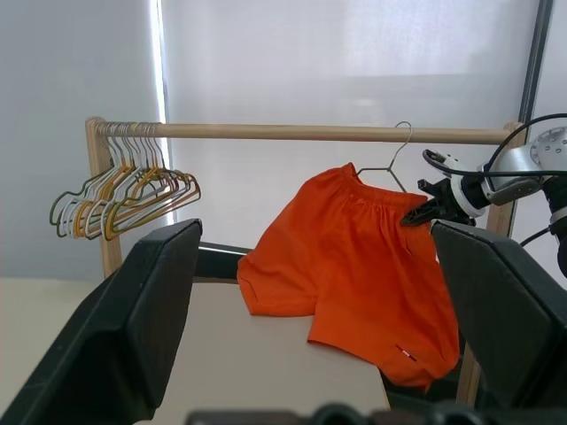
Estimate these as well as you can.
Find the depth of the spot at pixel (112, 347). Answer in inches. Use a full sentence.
As far as I can tell, the spot at pixel (112, 347) is 2.5 inches from the camera.
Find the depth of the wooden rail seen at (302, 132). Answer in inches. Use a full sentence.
The estimated depth of the wooden rail seen at (302, 132) from the camera is 24.6 inches.
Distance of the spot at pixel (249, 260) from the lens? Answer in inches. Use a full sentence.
The camera depth at the spot at pixel (249, 260) is 28.6 inches.
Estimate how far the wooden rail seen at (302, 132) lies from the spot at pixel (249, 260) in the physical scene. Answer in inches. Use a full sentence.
The real-world distance between the spot at pixel (249, 260) and the wooden rail seen at (302, 132) is approximately 11.2 inches.
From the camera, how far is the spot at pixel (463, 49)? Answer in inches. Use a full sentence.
The spot at pixel (463, 49) has a depth from the camera of 35.3 inches.
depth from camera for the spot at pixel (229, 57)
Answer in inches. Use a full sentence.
In camera coordinates, the spot at pixel (229, 57) has a depth of 39.0 inches.
